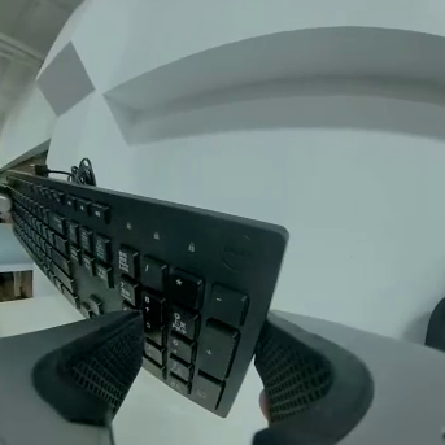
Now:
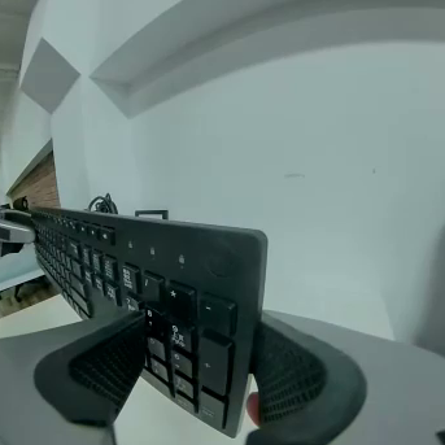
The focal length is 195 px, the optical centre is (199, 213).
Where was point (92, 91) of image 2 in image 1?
[101, 108]
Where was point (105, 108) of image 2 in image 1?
[109, 129]
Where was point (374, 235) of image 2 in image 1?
[341, 319]
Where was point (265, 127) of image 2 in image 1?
[255, 191]
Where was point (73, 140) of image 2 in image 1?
[68, 150]
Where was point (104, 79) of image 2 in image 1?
[116, 101]
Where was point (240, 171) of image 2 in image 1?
hidden
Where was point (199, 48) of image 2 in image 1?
[212, 98]
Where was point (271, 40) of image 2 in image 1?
[282, 109]
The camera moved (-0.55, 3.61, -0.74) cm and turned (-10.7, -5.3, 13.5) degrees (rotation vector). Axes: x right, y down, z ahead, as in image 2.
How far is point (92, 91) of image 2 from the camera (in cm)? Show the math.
In image 1: (101, 108)
Lens distortion: too large to triangulate
Depth by eye ≈ 59.7 cm
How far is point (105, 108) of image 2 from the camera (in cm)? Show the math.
In image 1: (109, 129)
Lens distortion: too large to triangulate
Depth by eye ≈ 64.4 cm
